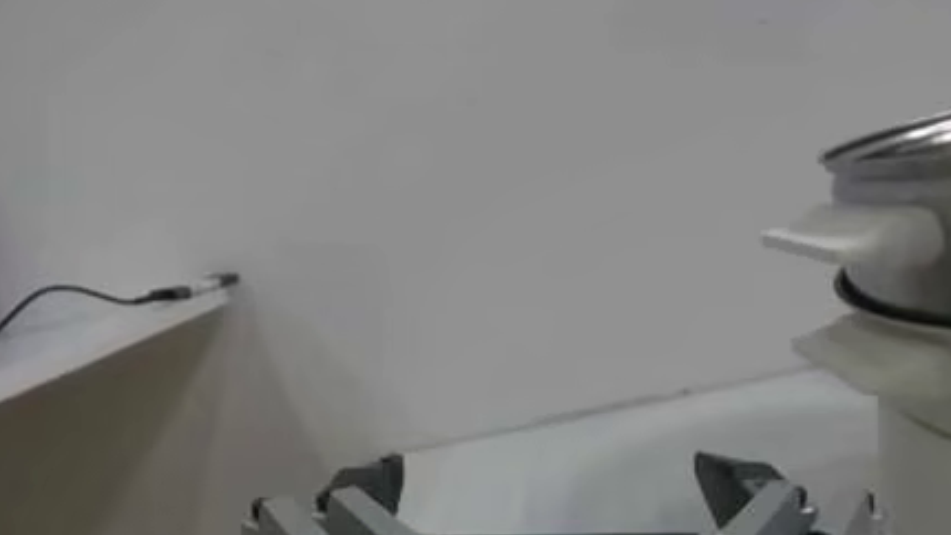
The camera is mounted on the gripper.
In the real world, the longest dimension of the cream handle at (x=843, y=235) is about 0.079 m.
